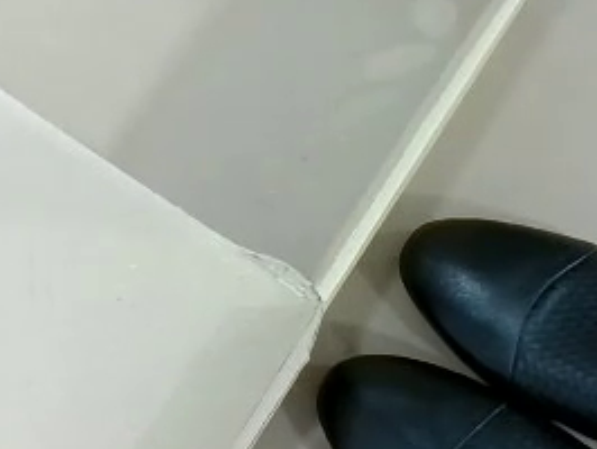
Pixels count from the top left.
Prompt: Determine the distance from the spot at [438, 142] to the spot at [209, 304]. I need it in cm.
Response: 17.6 cm

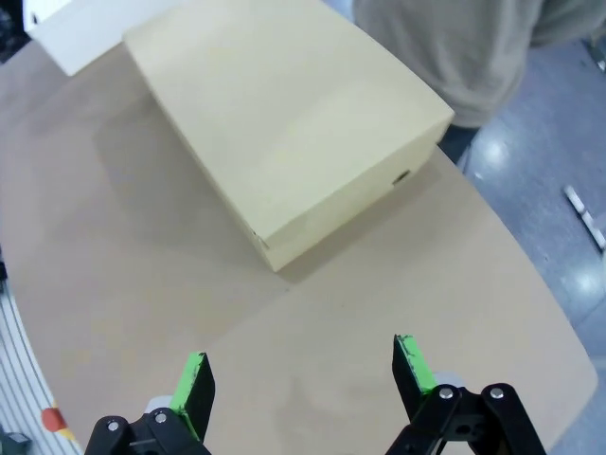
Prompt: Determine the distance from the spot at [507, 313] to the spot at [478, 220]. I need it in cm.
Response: 11.8 cm

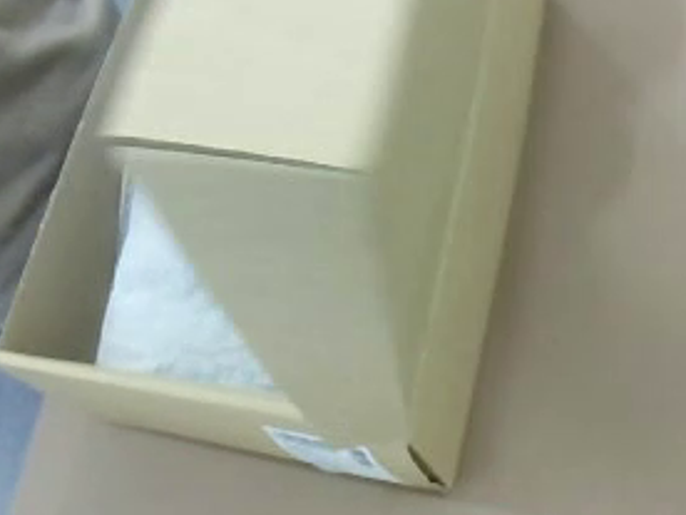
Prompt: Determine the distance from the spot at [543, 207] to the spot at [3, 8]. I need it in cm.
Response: 41.6 cm

